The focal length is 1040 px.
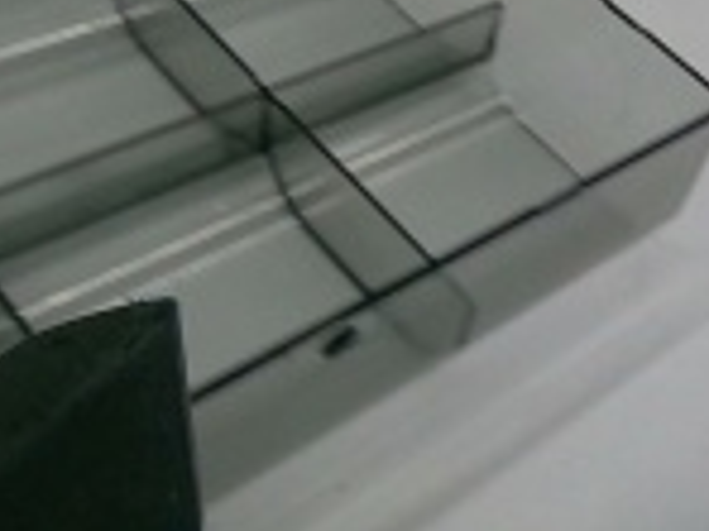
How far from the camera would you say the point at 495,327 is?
0.661 feet

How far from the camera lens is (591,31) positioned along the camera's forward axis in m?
0.206

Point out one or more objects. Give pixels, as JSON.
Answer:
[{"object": "box", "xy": [313, 126]}]

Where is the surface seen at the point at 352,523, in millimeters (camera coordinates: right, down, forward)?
(0, 43, 178)

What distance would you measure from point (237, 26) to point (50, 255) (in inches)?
3.01

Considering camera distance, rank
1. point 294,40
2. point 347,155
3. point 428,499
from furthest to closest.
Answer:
point 294,40
point 347,155
point 428,499

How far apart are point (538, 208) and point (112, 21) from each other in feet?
0.401

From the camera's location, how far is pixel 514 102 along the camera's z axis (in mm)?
238

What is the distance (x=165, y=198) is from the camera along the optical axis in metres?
0.214

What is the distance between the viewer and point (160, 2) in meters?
0.222

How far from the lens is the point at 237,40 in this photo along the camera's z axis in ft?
0.814

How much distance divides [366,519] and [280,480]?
0.63 inches

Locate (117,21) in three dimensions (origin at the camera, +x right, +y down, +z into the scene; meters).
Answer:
(-0.050, -0.054, 0.245)

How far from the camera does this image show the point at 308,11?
257mm

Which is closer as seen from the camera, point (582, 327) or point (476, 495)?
point (476, 495)

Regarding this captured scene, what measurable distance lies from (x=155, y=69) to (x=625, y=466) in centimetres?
13.2

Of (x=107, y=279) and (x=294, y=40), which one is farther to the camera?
(x=294, y=40)

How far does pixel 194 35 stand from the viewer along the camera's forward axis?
0.216 meters
